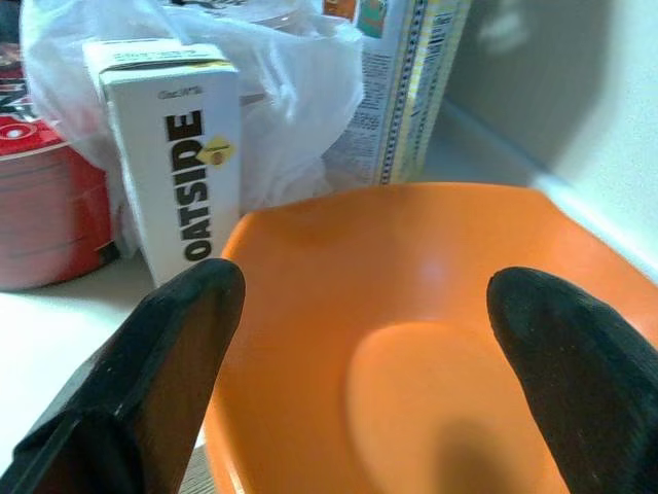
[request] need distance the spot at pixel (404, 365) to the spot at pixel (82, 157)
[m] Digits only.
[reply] 0.165
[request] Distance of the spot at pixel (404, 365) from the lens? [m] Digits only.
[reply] 0.195
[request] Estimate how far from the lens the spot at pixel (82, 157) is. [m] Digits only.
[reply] 0.169
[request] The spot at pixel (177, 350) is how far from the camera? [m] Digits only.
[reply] 0.067
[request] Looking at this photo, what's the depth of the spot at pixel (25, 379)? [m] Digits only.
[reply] 0.175
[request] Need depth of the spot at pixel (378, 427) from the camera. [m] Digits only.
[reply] 0.174
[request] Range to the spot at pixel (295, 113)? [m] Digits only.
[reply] 0.174
